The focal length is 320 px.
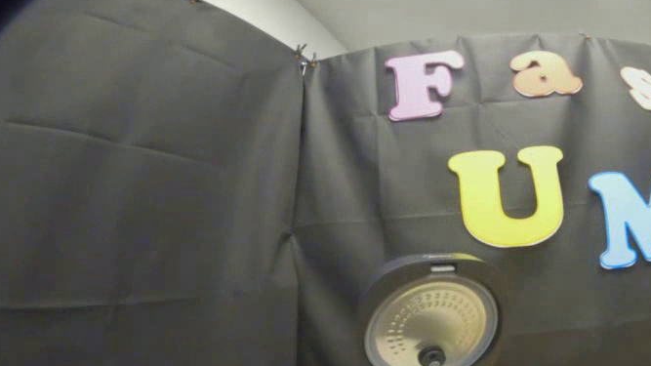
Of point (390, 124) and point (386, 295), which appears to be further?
point (390, 124)

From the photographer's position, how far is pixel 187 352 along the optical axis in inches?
24.21

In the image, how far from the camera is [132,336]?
20.65 inches

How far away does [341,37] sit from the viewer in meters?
2.839

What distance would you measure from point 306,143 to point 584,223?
99.7 cm

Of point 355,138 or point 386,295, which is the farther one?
point 355,138

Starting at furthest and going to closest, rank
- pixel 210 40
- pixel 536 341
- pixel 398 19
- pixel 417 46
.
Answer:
1. pixel 398 19
2. pixel 417 46
3. pixel 210 40
4. pixel 536 341

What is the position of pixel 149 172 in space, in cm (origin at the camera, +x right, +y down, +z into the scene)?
(-44.5, -5.1, 70.0)

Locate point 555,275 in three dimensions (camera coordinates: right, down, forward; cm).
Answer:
(63.5, 27.0, 65.3)

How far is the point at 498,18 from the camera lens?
2042 mm

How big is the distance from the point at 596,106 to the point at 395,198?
80.1 centimetres

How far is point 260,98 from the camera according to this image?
43.65 inches

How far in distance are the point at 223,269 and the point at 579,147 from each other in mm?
1138

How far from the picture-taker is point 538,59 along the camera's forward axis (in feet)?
2.914

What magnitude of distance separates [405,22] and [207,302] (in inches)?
111.65

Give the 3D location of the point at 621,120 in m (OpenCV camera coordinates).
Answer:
(0.934, -0.308, 0.665)

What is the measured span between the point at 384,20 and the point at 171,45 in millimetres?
2262

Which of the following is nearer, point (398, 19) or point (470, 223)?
point (470, 223)

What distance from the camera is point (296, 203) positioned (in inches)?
43.81

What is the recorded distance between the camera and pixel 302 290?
3.256ft

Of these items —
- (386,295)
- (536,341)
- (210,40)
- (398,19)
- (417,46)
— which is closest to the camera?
(386,295)

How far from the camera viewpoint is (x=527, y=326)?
2.110ft

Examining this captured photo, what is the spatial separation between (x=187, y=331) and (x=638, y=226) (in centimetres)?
129.3
